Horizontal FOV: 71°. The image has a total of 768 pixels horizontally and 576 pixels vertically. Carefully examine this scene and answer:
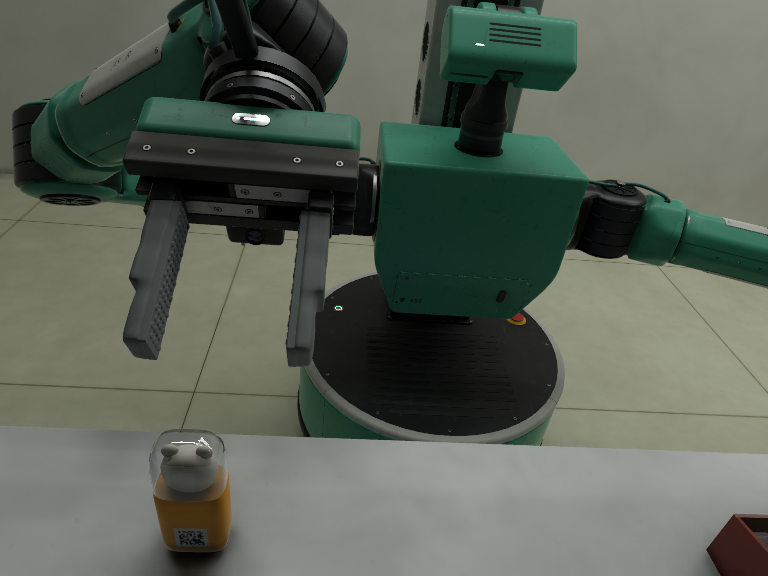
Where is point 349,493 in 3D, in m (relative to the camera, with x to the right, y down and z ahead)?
(-0.015, 0.091, 0.239)

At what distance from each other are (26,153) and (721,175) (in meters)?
2.60

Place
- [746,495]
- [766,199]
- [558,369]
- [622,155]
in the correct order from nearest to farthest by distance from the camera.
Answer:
[746,495] < [558,369] < [622,155] < [766,199]

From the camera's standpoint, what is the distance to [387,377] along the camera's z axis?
3.504ft

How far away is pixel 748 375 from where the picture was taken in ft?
5.36

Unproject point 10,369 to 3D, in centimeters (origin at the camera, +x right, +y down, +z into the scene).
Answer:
(-92.5, 20.2, 134.3)

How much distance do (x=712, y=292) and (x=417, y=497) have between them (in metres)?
2.16

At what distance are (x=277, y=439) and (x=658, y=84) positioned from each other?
2356 mm

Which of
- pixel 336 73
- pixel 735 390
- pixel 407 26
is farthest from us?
pixel 407 26

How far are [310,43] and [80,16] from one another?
2.06 metres

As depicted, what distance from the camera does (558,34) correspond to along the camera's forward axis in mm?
743

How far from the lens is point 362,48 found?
201.3 centimetres

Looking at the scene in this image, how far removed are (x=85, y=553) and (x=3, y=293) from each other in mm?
1704

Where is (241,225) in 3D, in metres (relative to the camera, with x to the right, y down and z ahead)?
(-0.077, -0.034, 0.295)

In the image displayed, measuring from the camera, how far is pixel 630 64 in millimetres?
2086

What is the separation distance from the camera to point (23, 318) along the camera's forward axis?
150.3 centimetres

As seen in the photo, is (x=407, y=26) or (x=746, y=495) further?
(x=407, y=26)

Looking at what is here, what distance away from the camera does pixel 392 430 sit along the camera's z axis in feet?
3.16

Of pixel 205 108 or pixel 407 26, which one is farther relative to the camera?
pixel 407 26

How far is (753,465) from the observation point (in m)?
0.28

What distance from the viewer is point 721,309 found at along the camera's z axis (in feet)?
6.33

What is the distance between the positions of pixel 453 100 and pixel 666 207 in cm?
40.2

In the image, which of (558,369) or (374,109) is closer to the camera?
(558,369)
